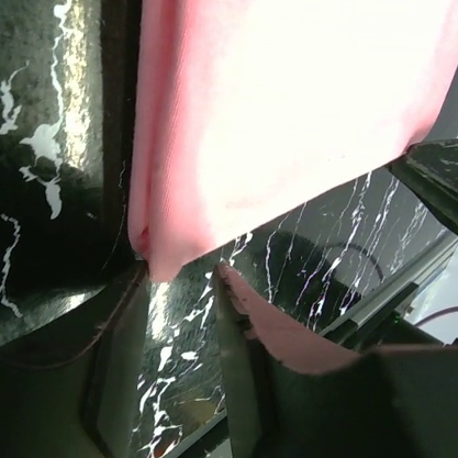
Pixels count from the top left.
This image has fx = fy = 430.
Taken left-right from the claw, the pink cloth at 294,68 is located 4 cm to the right.
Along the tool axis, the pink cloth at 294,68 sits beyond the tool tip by 5 cm.
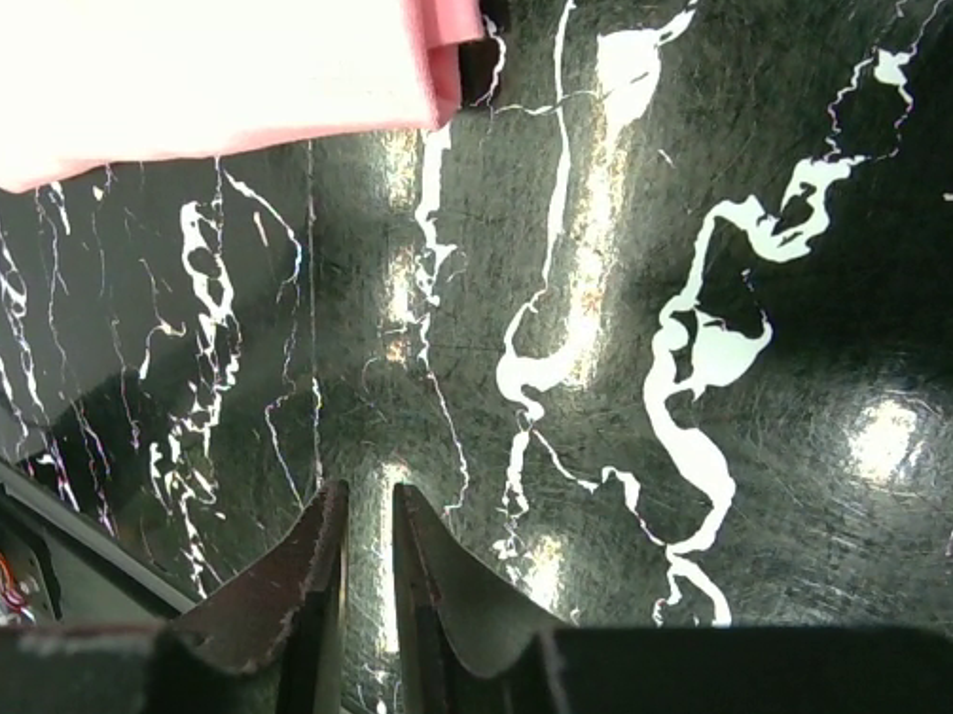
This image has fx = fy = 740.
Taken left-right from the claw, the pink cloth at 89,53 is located 8 cm to the left.
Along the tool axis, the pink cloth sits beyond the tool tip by 13 cm.
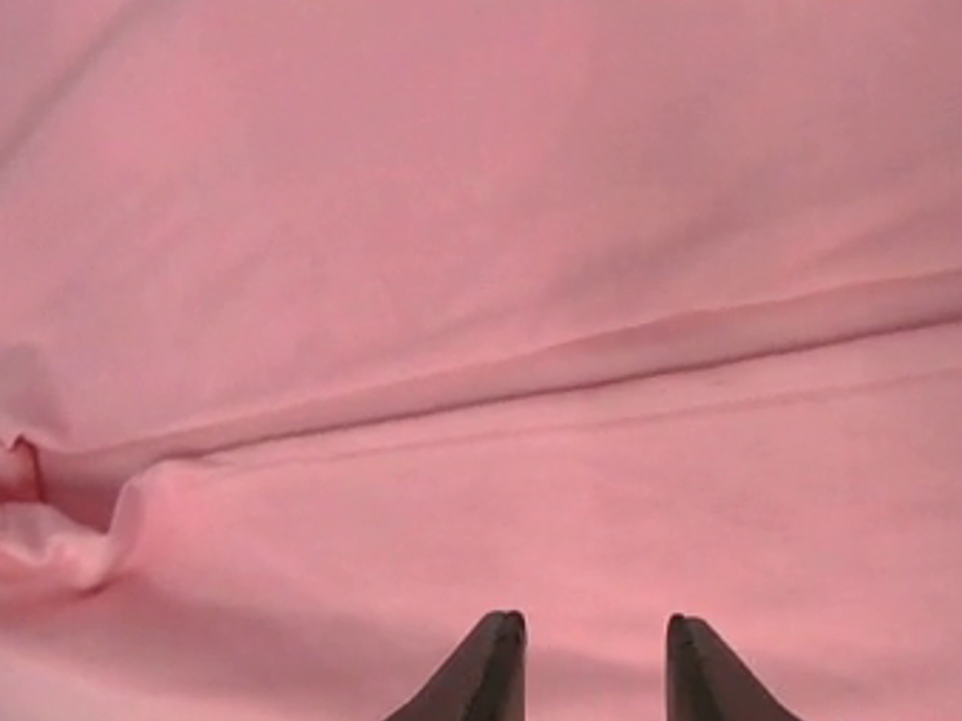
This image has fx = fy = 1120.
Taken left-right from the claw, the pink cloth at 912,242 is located 6 cm to the right.
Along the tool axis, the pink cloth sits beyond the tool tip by 9 cm.
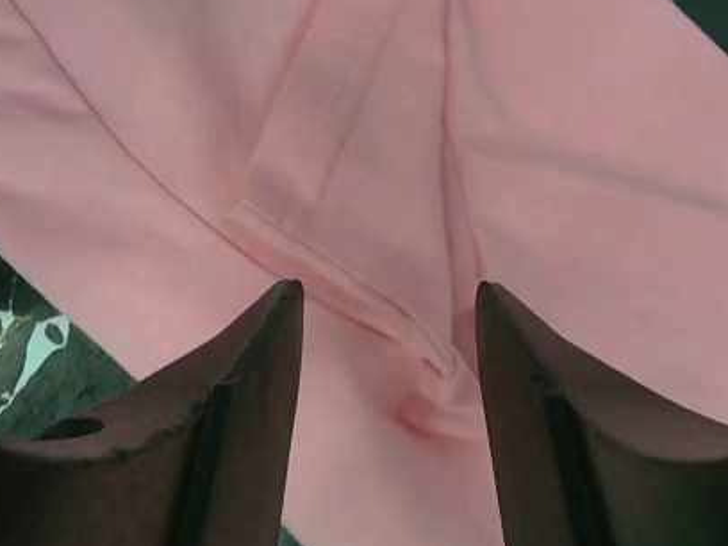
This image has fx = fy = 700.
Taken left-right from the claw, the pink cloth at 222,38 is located 5 cm to the left.
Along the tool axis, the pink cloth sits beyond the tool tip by 10 cm.
